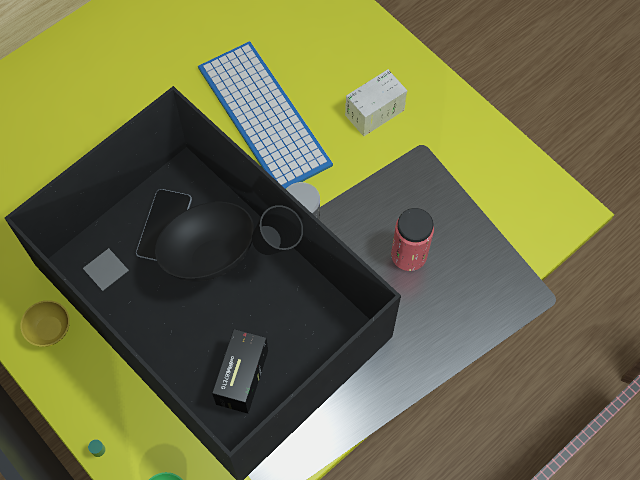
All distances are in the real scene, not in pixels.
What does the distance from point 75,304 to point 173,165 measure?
37.3 cm

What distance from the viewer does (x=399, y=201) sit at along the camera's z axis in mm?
2040

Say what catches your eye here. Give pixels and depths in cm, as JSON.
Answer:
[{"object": "keyboard", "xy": [265, 116], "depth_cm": 210.5}, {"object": "bowl", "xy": [45, 323], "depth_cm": 192.5}]

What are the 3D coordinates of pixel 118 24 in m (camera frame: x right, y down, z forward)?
(-0.451, -0.482, 2.224)

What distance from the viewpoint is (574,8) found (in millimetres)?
3189

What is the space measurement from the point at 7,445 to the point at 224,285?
1.698 feet

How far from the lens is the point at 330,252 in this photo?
1.832 m

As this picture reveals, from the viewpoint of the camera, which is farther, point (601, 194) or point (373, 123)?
point (601, 194)

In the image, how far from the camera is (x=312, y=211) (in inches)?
75.18

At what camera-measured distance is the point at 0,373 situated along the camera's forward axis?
268.0cm

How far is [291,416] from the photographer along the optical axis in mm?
1733

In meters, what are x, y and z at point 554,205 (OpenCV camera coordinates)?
(0.481, -0.071, 2.039)

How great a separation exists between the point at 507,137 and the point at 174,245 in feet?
2.426

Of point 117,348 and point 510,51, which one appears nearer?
point 117,348

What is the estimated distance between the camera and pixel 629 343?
2.720m

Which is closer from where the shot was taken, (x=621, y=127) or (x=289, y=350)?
(x=289, y=350)

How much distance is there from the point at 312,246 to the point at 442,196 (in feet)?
1.063

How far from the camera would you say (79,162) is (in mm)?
1825
